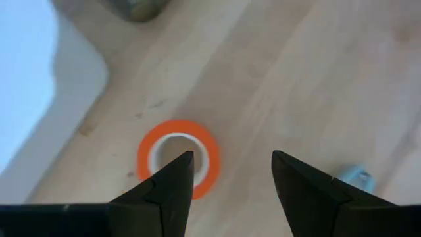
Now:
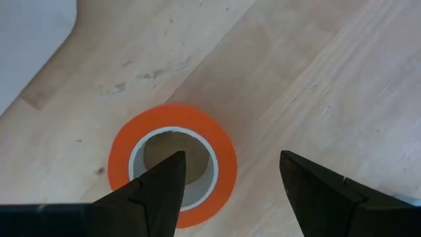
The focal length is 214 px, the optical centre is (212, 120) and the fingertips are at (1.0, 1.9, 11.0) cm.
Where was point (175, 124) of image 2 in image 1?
[177, 131]
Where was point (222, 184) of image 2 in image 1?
[212, 169]
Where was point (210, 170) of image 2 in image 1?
[203, 162]
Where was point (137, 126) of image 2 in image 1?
[152, 137]
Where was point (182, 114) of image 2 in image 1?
[180, 124]
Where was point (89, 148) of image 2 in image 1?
[122, 159]
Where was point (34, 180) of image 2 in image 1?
[86, 186]
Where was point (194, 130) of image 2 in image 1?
[190, 134]
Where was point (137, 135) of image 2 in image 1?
[152, 142]
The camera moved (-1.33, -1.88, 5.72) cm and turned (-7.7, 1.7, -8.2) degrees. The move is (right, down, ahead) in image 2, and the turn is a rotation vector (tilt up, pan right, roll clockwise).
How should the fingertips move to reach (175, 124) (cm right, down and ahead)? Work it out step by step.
Match in image 1: (177, 131)
Lens distortion: small
Without the rotation = (177, 131) rotated by (7.7, -1.7, 8.2) degrees = (171, 97)
Parallax in y = 97 - 124 = -27 px
Pixels from centre = 97 - 120 = -23 px
Depth = (focal length * move down - pixels from centre * move ahead) / parallax = (214 * (-1.88) - (-23) * 5.72) / (-27) = (-402.32 - (-131.56)) / (-27) = -270.76 / (-27) = 10.0 cm
Right of the camera = (x - centre x) * depth / focal length = (175 - 212) * 10.0 / 214 = -1.7 cm
Down from the camera = (y - centre y) * depth / focal length = (124 - 120) * 10.0 / 214 = 0.2 cm
Offset = (right, down, depth) - fingertips = (-1.7, 0.2, 10.0) - (1.0, 1.9, 11.0) = (-2.7, -1.7, -1.0) cm
Would the fingertips close on that exact spot? no
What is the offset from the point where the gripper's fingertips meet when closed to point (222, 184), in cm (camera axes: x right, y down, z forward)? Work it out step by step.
Match in image 1: (212, 169)
Lens distortion: small
Without the rotation = (212, 169) rotated by (7.7, -1.7, 8.2) degrees = (201, 139)
Parallax in y = 139 - 184 = -45 px
Pixels from centre = 139 - 120 = 19 px
Depth = (focal length * move down - pixels from centre * move ahead) / parallax = (214 * (-1.88) - 19 * 5.72) / (-45) = (-402.32 - 108.68) / (-45) = -511 / (-45) = 11.4 cm
Right of the camera = (x - centre x) * depth / focal length = (222 - 212) * 11.4 / 214 = 0.5 cm
Down from the camera = (y - centre y) * depth / focal length = (184 - 120) * 11.4 / 214 = 3.4 cm
Offset = (right, down, depth) - fingertips = (0.5, 3.4, 11.4) - (1.0, 1.9, 11.0) = (-0.5, 1.5, 0.4) cm
Would the fingertips close on that exact spot? maybe
